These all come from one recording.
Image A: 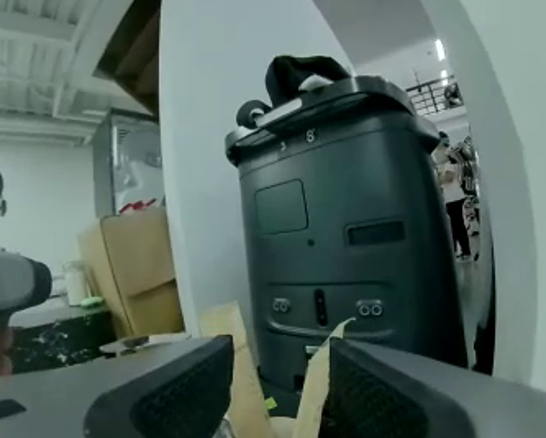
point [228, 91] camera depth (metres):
1.0
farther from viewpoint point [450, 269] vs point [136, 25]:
point [136, 25]
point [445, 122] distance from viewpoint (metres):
4.5
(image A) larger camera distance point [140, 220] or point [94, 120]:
point [94, 120]
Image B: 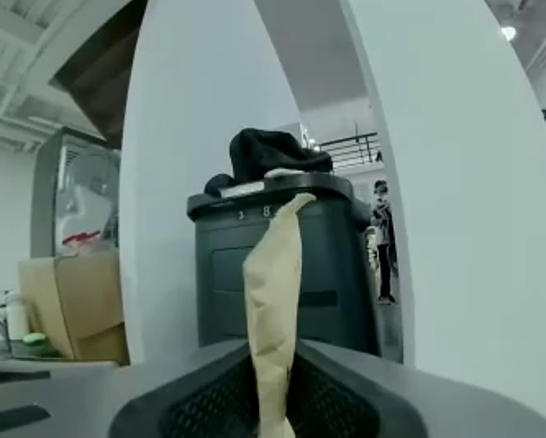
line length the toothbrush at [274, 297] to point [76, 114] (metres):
2.9
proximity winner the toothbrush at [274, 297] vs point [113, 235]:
toothbrush at [274, 297]
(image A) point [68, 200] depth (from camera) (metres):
2.6
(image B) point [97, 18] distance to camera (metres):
1.1
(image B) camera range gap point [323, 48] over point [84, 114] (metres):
2.4
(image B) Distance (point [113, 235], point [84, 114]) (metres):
1.3
